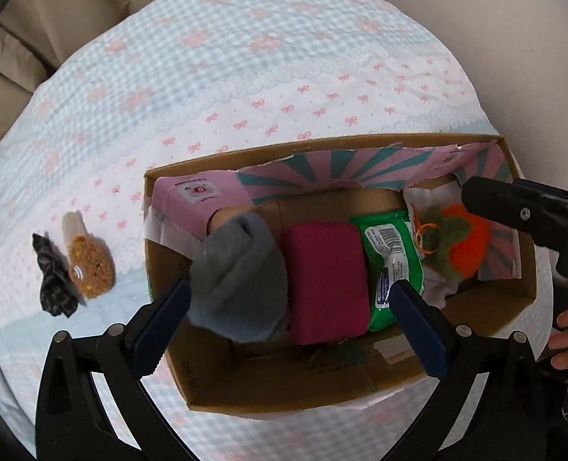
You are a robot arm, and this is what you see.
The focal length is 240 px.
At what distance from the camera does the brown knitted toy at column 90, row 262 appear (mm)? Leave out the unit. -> 200
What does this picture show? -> It shows an open cardboard box holding several small soft-looking items, resting on a patterned cover with black gripper jaws reaching toward it.
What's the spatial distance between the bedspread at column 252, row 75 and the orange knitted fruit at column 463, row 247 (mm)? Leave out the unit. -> 307
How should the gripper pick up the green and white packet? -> Pinch it gently across its sides and lift it straight up, clear of the box walls.
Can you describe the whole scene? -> A cardboard box with a pink and teal printed lining sits on a pale blue and white cover with checks and small pink bows. Inside are a grey bundle, a magenta item, a green and white packet and a fuzzy orange and green object. A small dark bundle and a fuzzy brown item lie outside the box on the left, and black gripper parts show at the bottom and right.
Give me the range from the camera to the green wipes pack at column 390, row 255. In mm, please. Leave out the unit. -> 183
